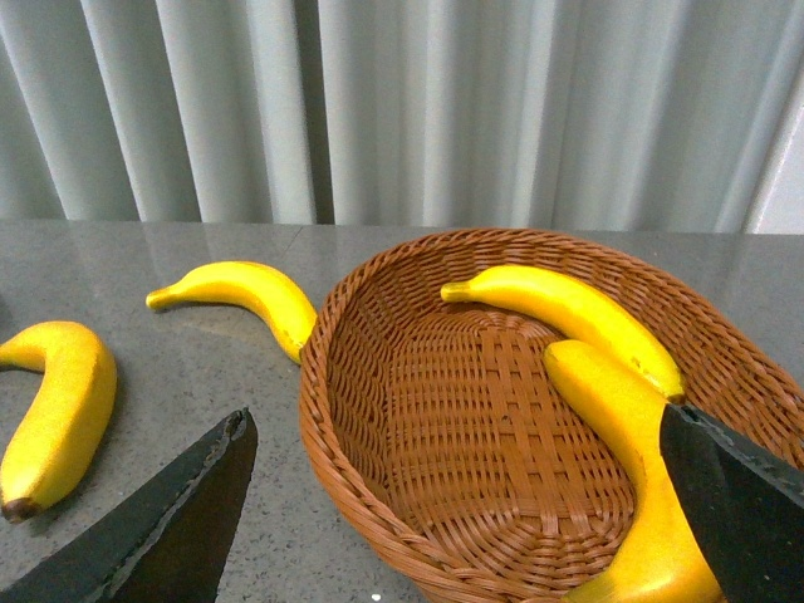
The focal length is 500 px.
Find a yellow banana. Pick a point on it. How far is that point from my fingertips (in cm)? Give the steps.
Where the fingertips would meet: pixel (441, 420), depth ≈ 10.0 cm
Yellow banana: pixel (548, 295), depth ≈ 38.5 cm
Ahead = object depth - fingertip depth = 38.5 - 10.0 = 28.5 cm
Right of the fingertips ≈ 10.4 cm
Down from the fingertips ≈ -3.2 cm
Straight-line distance = sqrt(ahead^2 + right^2 + down^2) = sqrt(28.5^2 + 10.4^2 + (-3.2)^2) = 30.5 cm
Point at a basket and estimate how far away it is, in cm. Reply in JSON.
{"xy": [442, 440], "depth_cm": 29.6}
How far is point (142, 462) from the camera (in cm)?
29.5
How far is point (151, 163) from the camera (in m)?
0.623
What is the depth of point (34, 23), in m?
0.545
